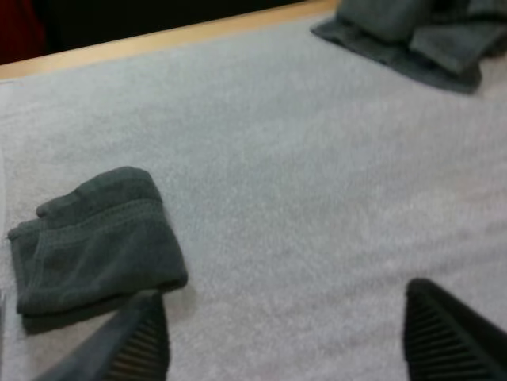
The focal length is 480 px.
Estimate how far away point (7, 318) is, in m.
0.443
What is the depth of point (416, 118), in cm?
59.7
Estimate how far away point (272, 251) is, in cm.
47.6
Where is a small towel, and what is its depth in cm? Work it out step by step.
Location: (99, 245)
Edge pixels: (15, 272), (167, 222)
Size in pixels = sqrt((167 - 15)^2 + (272 - 222)^2) = 160 px
Real size ≈ 14.8 cm
Distance from the camera = focal length * real size / size in pixels = 480 * 14.8 / 160 = 44.4 cm
